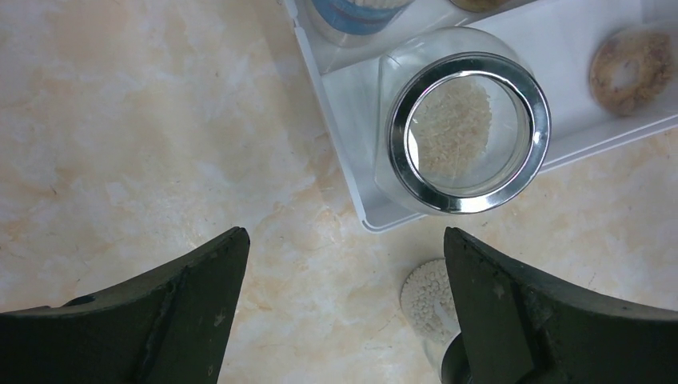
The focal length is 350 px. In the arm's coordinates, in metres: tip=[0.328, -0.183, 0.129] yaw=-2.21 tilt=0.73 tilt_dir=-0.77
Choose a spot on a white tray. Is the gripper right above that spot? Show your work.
White tray: at (556, 31)
Where the gripper would land: (327, 195)
Offset right in the picture ≈ 0.169 m
Offset up in the picture ≈ 0.123 m
Picture right, in the arm's axes = (cos(yaw), sin(yaw)) = (cos(-2.21), sin(-2.21)) = (-0.597, -0.803)
Picture up, in the arm's axes = (-sin(yaw), cos(yaw)) = (0.803, -0.597)
Move = offset right × picture right + offset up × picture up = 0.169 × (-0.597, -0.803) + 0.123 × (0.803, -0.597) = (-0.002, -0.209) m
Goal = tip + move = (0.328, -0.183) + (-0.002, -0.209) = (0.326, -0.392) m
Length of the move = √((-0.002)² + (-0.209)²) = 0.209 m
Lined up (within 0.02 m)? 0.209 ≥ 0.02, so no
